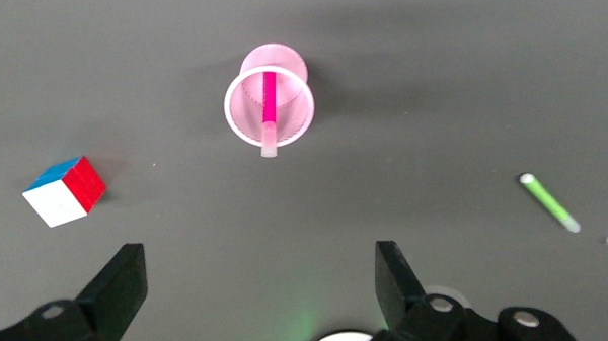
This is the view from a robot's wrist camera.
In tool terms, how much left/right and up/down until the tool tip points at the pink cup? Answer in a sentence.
Adjust 3.3 cm to the left and 4.0 cm up.
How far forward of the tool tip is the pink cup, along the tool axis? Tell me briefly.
The pink cup: 28.4 cm.
